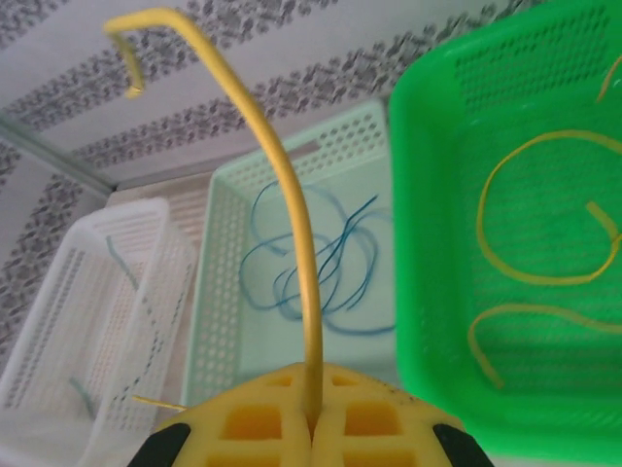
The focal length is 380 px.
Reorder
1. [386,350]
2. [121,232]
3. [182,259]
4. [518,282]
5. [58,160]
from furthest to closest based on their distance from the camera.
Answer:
[58,160], [121,232], [182,259], [386,350], [518,282]

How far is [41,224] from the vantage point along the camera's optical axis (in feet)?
2.595

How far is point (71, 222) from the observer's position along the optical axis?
2.767 feet

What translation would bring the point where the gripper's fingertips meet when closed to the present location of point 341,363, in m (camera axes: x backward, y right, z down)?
(-0.312, 0.032, 0.098)

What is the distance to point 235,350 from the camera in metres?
0.470

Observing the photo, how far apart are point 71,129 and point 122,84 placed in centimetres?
22.6

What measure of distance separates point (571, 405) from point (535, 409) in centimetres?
2.8

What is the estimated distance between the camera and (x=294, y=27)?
1.459 ft

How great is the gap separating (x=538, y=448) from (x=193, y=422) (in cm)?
23.8

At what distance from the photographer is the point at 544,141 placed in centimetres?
39.3

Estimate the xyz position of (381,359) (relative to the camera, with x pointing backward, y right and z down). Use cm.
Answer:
(-38.6, 7.1, 12.3)

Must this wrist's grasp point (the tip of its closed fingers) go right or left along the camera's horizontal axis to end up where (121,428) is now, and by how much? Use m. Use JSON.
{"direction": "left", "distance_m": 0.221}

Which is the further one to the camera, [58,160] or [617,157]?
[58,160]

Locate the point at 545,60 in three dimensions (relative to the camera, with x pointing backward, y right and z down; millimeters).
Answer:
(-381, 236, -178)

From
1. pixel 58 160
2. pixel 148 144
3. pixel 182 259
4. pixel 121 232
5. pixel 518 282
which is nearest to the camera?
pixel 518 282

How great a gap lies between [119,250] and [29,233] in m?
0.262

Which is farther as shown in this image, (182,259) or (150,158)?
(150,158)

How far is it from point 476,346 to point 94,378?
1.856 ft

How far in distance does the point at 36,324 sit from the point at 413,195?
1.931ft

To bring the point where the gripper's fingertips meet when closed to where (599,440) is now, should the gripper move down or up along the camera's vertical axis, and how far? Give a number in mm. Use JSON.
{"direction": "down", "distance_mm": 77}

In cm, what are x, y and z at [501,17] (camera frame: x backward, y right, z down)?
(-38.8, 19.6, -22.6)

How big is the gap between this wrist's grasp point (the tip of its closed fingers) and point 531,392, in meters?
0.296

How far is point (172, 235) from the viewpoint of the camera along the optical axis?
52.9 centimetres

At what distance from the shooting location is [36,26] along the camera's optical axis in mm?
516

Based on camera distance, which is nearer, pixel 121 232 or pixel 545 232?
pixel 545 232

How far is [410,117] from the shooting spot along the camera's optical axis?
1.288 ft

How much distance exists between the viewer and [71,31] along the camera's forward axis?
1.679 ft
